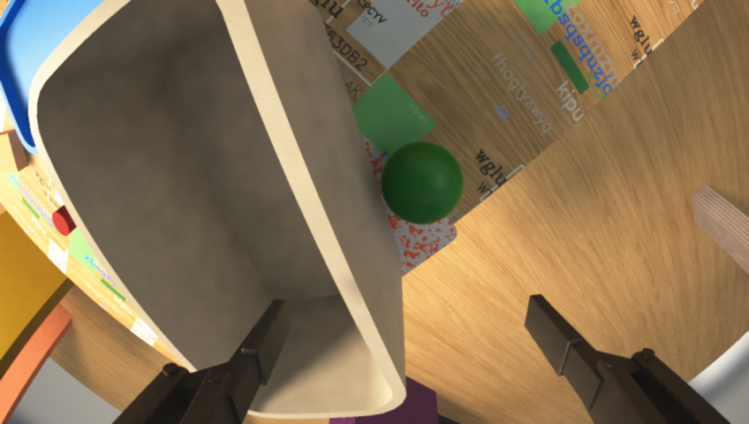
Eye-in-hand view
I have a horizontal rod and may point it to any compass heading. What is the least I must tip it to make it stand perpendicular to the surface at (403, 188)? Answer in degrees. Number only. 55
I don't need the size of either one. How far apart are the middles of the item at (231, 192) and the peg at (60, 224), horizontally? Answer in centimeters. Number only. 23.5
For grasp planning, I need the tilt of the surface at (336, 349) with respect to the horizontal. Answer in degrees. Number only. 90
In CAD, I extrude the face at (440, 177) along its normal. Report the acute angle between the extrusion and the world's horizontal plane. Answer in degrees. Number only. 54
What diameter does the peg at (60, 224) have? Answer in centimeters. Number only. 2.8
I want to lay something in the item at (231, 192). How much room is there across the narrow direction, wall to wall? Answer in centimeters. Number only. 12.4
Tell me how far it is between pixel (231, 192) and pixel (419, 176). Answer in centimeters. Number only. 15.6
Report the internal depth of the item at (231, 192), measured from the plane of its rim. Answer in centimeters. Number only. 12.4
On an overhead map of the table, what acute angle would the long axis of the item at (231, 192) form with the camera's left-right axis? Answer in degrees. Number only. 73
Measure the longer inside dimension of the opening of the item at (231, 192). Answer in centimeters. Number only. 25.0
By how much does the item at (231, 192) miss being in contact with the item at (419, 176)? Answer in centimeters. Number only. 0.6
